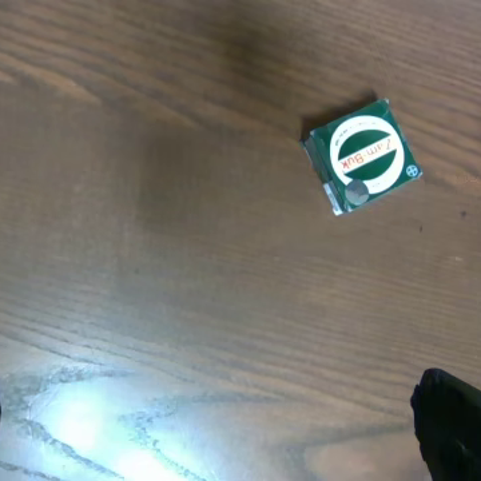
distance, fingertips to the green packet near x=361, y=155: 26 centimeters
